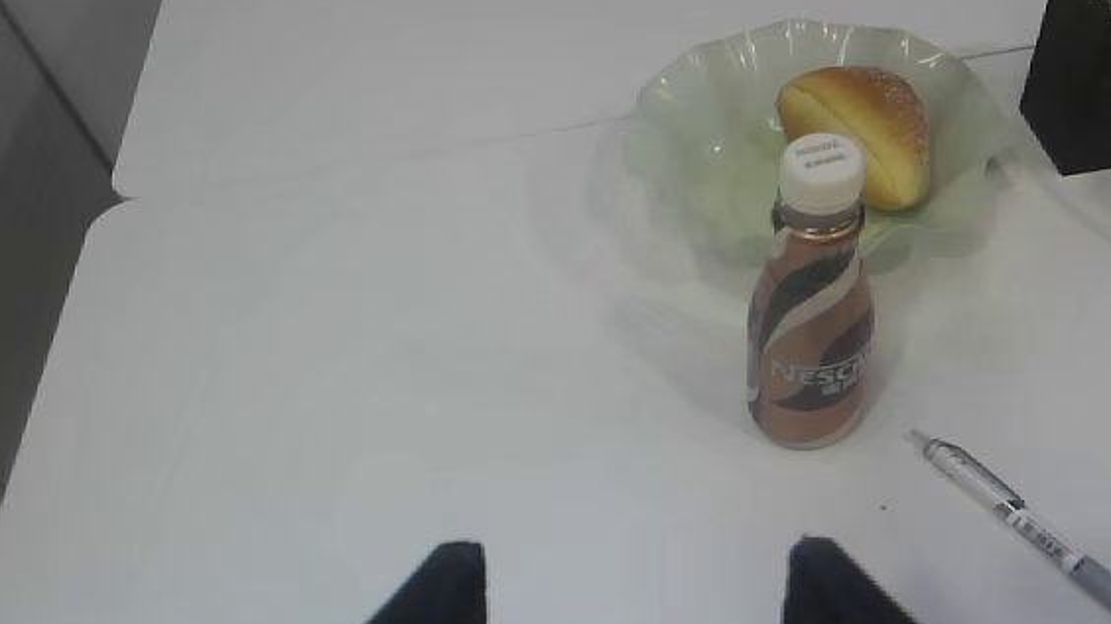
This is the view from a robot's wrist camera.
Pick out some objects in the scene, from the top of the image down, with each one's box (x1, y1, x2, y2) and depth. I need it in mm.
1. light green bowl: [624, 20, 1011, 270], 617 mm
2. bread roll: [778, 67, 930, 211], 552 mm
3. brown plastic bottle: [747, 134, 875, 449], 410 mm

